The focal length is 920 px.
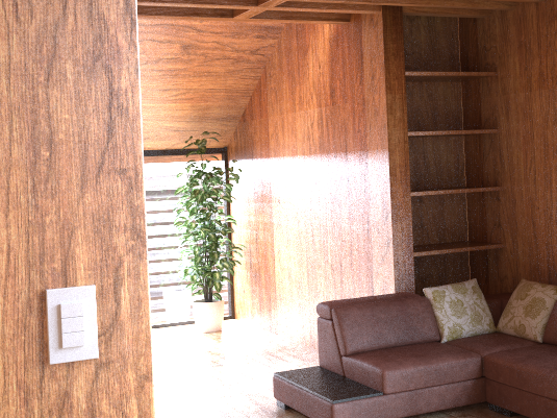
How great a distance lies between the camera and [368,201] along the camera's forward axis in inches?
235

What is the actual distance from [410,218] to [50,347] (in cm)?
431

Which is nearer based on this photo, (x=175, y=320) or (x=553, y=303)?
(x=553, y=303)

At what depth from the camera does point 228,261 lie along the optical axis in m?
8.01

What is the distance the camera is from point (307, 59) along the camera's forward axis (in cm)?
669

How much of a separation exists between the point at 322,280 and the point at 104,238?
5.12 meters

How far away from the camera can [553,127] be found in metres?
5.47

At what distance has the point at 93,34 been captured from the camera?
1621 mm

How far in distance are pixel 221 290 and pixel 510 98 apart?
142 inches

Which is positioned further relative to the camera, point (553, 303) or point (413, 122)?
point (413, 122)

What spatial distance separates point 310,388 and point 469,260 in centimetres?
197

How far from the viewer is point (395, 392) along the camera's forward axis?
4.75 m

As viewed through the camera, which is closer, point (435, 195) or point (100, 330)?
point (100, 330)

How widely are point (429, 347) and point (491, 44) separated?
2128 mm

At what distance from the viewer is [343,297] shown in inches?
252

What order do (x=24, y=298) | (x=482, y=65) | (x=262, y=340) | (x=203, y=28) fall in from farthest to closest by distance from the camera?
(x=262, y=340) → (x=203, y=28) → (x=482, y=65) → (x=24, y=298)

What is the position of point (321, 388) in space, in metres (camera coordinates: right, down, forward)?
(0.23, 0.94, 4.91)

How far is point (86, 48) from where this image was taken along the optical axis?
162 centimetres

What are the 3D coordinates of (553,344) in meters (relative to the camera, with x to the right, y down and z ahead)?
(1.52, 0.75, 5.03)

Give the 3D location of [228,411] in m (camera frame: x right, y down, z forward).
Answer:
(-0.28, 1.13, 5.30)

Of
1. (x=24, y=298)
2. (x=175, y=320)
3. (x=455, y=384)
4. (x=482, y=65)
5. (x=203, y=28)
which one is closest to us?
(x=24, y=298)

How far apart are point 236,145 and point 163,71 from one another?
1219 millimetres

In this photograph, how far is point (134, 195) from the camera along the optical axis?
1657 mm
